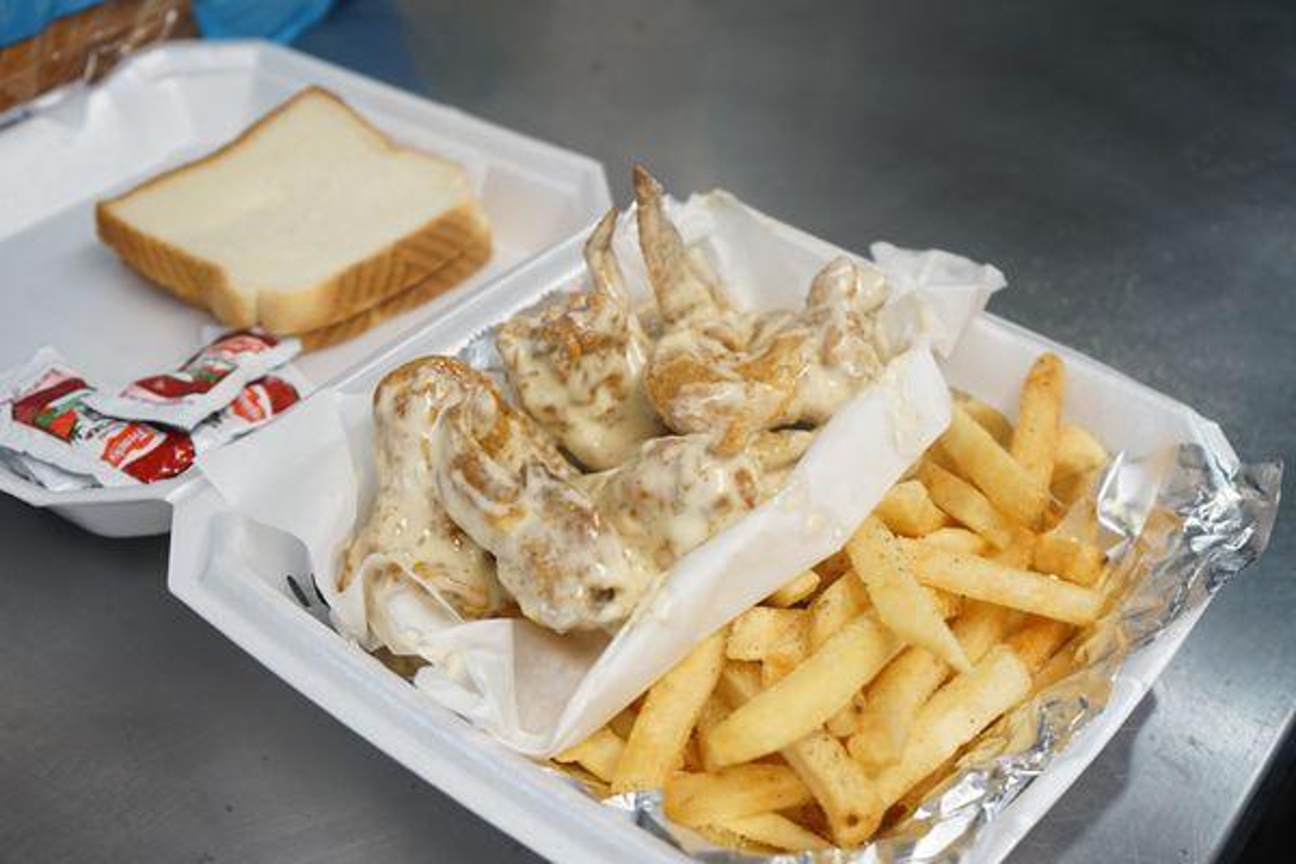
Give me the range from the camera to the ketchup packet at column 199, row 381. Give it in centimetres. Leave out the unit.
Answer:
61.8
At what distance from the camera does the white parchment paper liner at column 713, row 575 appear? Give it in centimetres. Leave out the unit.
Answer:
48.5
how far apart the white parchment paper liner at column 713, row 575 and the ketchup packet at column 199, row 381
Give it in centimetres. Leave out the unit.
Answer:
22.0
